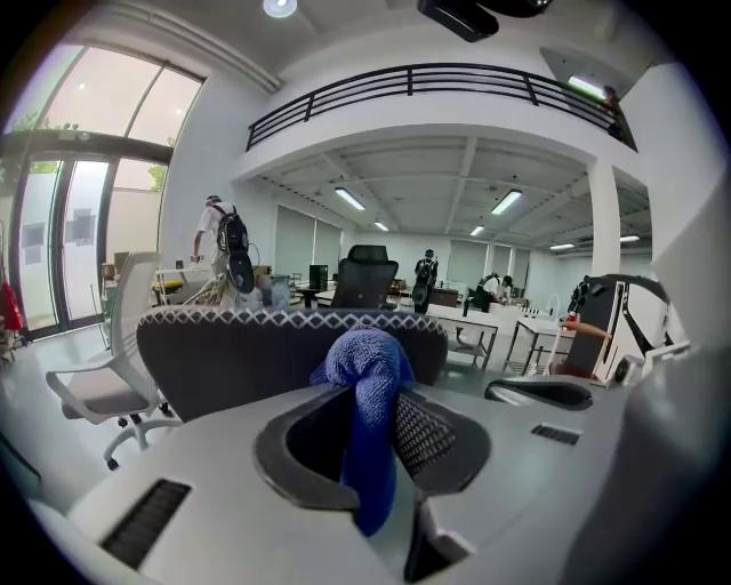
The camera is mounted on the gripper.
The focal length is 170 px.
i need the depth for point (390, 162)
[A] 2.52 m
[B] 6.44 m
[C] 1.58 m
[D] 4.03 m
A
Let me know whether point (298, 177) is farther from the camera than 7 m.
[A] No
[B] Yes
A
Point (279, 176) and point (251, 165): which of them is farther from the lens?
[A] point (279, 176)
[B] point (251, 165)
A
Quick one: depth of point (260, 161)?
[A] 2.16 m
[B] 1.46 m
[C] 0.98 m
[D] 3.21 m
A
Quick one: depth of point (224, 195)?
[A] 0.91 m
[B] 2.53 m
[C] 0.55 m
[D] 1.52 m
B
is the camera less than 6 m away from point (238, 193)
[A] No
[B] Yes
B
